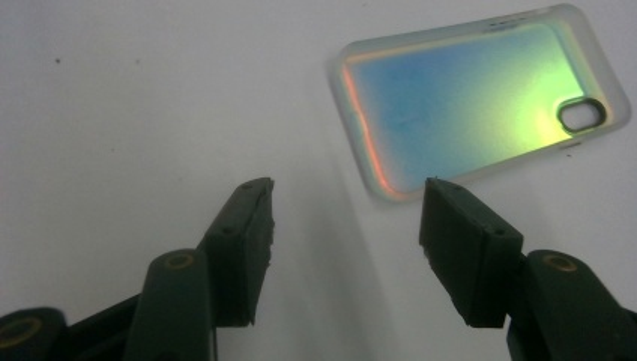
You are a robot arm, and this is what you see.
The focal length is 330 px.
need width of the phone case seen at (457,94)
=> 7.4cm
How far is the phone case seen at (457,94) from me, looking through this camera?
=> 16.2cm
